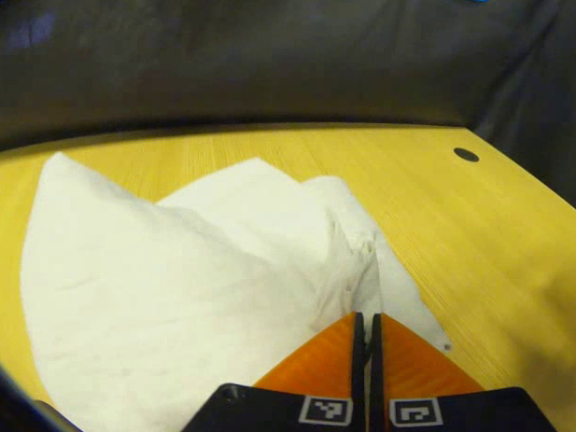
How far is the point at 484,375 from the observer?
167mm

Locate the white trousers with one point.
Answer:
(170, 291)

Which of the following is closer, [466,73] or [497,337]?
[497,337]

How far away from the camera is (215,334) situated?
0.169m

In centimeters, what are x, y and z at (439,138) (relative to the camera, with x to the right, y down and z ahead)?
(27.8, -16.7, 48.9)

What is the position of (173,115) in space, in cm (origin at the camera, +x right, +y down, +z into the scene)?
(-16.9, -15.0, 37.7)

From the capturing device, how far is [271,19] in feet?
0.979

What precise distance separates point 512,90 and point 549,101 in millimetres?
91

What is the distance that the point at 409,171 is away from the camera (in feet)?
1.285

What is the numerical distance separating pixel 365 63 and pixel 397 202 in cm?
24.0

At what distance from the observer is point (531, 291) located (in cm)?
23.4

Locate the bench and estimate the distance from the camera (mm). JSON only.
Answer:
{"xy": [526, 263], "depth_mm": 267}

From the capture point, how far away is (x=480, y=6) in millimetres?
298

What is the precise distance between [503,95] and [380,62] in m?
0.333

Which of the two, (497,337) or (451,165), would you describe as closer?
(497,337)

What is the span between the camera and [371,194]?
0.340 m

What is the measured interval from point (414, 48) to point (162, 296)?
47.5 centimetres

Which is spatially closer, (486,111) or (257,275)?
(257,275)

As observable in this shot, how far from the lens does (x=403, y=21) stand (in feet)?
1.058
